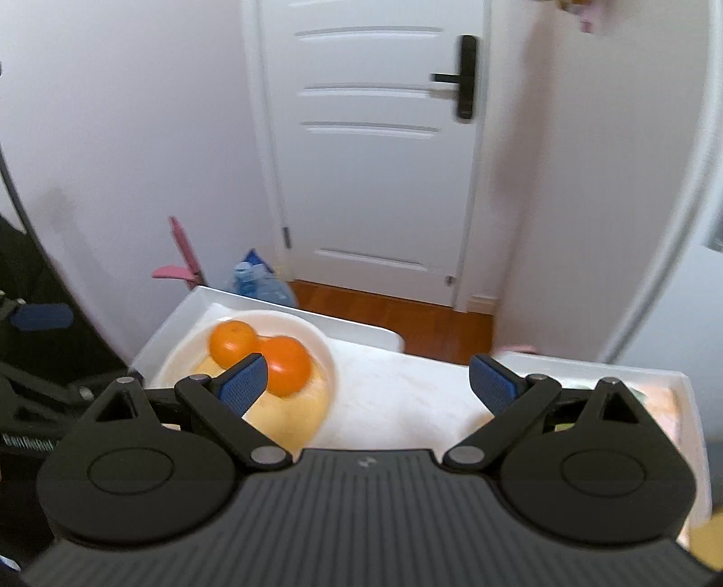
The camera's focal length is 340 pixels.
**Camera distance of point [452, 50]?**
Seen from the camera, point [452, 50] lies at a depth of 82.0 cm.

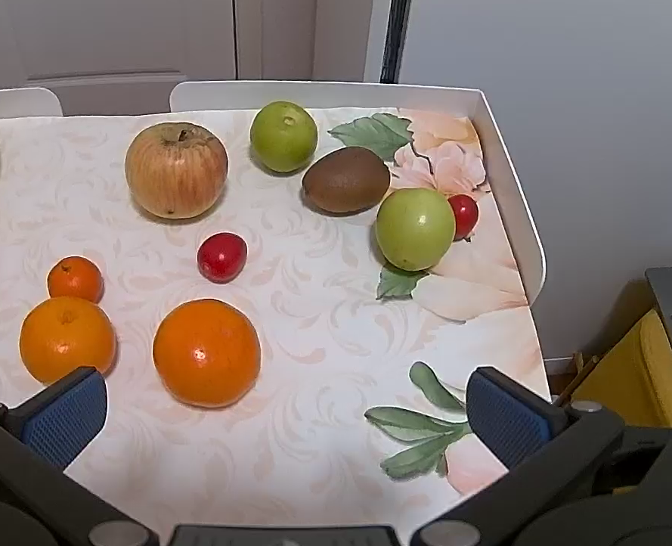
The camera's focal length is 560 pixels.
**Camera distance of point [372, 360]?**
Seen from the camera, point [372, 360] lies at a depth of 35.0 cm.

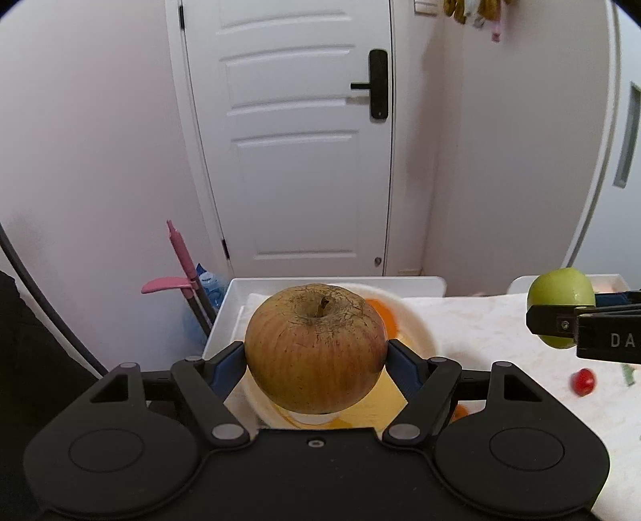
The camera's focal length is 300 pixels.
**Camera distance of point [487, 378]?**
Seen from the camera, point [487, 378] lies at a depth of 8.7 cm.

